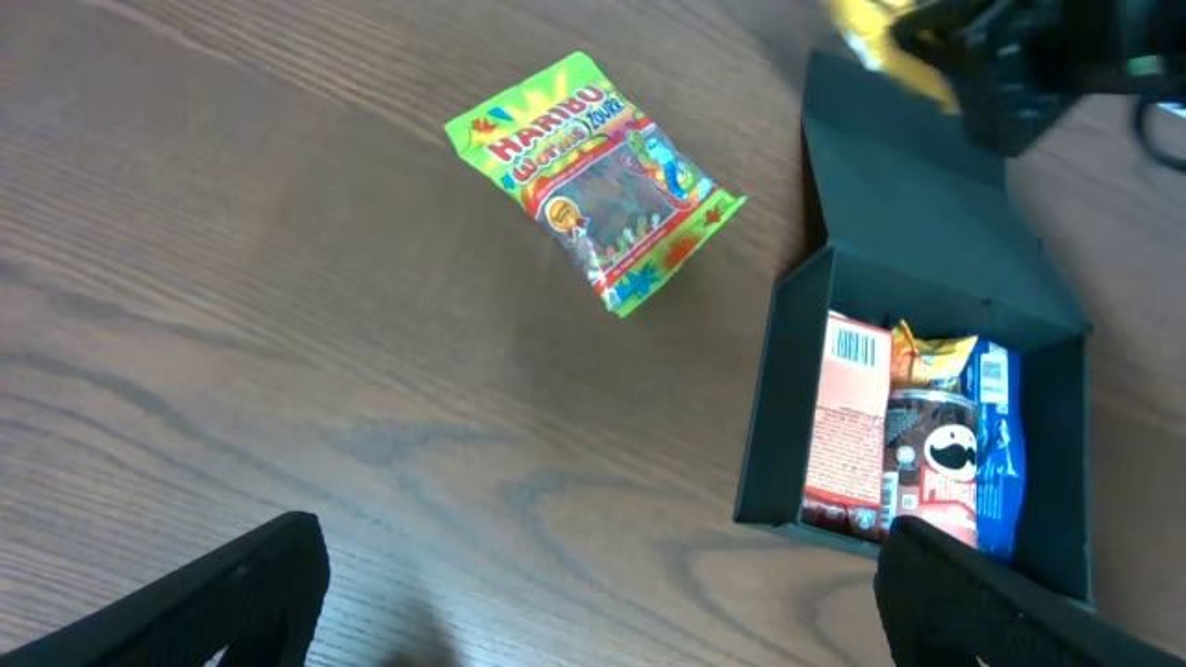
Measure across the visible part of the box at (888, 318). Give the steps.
Actual size ≈ 21.1 cm
Edge pixels: (772, 299), (1084, 351)
Size in the image = sqrt((1084 - 772)^2 + (351 - 299)^2) = 316 px
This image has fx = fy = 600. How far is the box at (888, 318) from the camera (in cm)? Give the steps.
Depth = focal length * actual size / size in the image = 600 * 21.1 / 316 = 40.1 cm
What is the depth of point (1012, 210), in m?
0.503
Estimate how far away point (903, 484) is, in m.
0.374
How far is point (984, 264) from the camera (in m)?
0.426
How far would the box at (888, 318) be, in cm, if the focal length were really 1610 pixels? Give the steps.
Depth = focal length * actual size / size in the image = 1610 * 21.1 / 316 = 107.5 cm
